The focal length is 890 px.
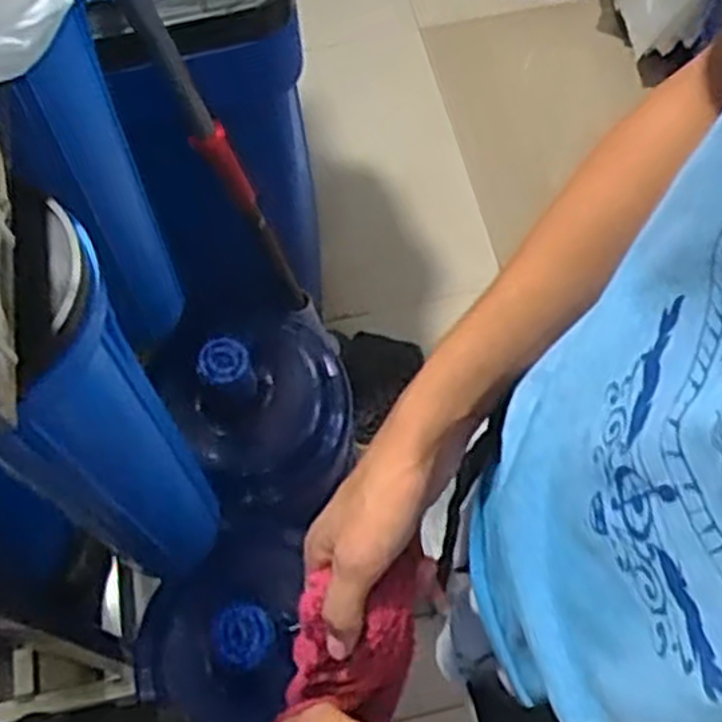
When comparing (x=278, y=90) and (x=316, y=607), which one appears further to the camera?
(x=278, y=90)

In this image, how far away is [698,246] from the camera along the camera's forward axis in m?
0.317

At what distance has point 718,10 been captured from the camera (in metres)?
1.451

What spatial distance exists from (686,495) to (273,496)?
2.619 feet

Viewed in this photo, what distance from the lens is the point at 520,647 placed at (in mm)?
473

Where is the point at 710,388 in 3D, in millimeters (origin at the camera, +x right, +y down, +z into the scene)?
(121, 8, 313)

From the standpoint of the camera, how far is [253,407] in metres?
1.066

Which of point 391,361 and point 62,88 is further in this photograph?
point 391,361

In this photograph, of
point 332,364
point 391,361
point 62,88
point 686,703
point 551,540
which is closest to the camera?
point 686,703

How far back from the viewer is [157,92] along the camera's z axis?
2.674 feet

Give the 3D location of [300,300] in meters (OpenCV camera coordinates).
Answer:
(-0.083, -0.087, 1.223)

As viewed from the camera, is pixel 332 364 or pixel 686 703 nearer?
pixel 686 703

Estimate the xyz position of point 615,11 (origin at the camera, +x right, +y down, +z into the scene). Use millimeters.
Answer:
(507, -696, 1703)

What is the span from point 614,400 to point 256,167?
0.688 m

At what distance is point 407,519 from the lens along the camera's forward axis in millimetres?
459

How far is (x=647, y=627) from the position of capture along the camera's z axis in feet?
1.123

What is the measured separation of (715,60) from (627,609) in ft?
0.787

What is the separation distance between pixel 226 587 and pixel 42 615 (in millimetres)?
369

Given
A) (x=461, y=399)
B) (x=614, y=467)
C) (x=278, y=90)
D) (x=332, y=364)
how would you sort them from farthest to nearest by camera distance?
(x=332, y=364), (x=278, y=90), (x=461, y=399), (x=614, y=467)

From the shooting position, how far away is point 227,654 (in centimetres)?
84.3

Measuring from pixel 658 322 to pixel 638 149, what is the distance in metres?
0.112

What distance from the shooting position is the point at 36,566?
47.83 inches
